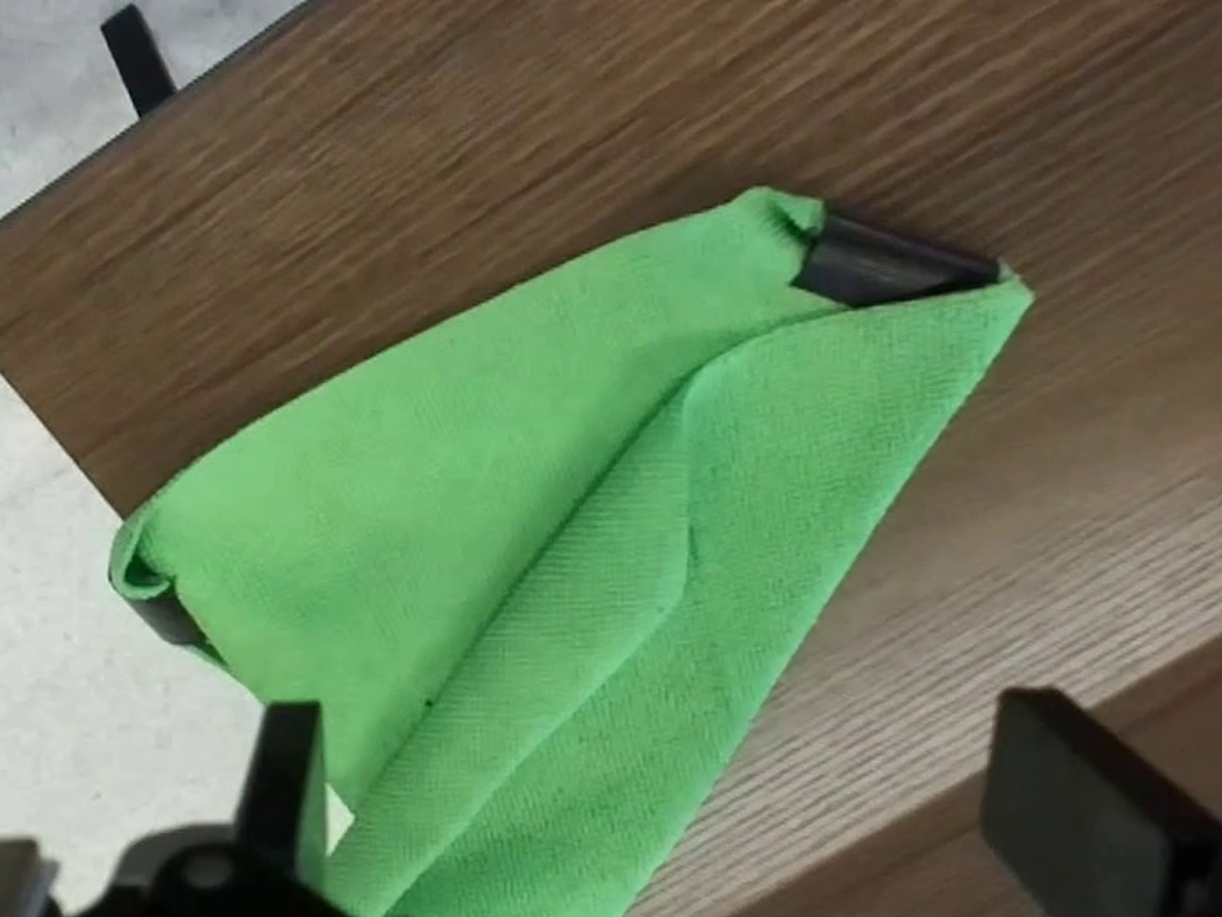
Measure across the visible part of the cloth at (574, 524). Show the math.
Real size ≈ 14.2 cm
Edges: (345, 373), (785, 662)
Apparent size = √((785 − 345)² + (662 − 373)²) = 526 px
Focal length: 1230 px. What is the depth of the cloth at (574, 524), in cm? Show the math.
Depth = focal length × real size ÷ apparent size = 1230 × 14.2 ÷ 526 = 33.2 cm
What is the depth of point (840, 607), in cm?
35.4
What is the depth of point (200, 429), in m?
0.317
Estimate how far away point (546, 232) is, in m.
0.304
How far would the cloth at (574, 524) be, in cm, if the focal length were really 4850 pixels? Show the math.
Depth = focal length × real size ÷ apparent size = 4850 × 14.2 ÷ 526 = 130.9 cm
